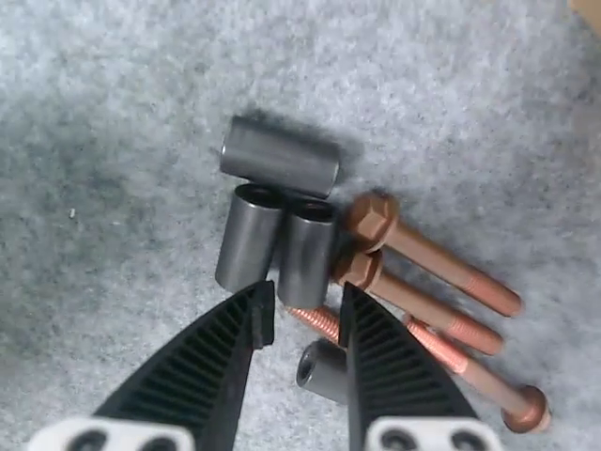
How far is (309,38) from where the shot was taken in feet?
0.410

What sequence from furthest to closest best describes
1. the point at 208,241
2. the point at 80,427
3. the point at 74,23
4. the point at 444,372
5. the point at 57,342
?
the point at 57,342, the point at 208,241, the point at 74,23, the point at 444,372, the point at 80,427

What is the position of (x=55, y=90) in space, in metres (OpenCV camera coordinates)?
(-0.078, -0.042, 0.131)

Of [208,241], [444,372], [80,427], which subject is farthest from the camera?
[208,241]

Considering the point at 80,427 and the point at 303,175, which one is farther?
the point at 303,175

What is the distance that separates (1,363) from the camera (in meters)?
0.179

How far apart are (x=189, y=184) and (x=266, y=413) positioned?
0.364 feet

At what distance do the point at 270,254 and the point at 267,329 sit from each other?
0.029m

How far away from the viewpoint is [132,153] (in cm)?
13.9

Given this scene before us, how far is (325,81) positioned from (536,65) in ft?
0.208

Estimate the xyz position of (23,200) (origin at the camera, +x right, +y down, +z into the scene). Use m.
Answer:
(-0.099, -0.009, 0.147)

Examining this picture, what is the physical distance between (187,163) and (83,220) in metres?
0.045

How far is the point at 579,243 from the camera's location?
0.153 m

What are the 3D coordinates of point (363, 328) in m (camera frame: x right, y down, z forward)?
(0.014, 0.027, 0.110)

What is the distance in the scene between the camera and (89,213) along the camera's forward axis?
0.488 feet

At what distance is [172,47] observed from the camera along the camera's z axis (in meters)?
0.126

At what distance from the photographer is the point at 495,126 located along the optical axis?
135mm

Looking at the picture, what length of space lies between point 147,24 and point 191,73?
17 mm

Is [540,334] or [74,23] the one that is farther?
[540,334]

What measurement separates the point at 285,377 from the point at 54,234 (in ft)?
0.346

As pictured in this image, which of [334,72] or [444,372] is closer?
[444,372]

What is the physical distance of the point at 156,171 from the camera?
0.465ft

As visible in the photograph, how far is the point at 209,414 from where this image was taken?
81 mm
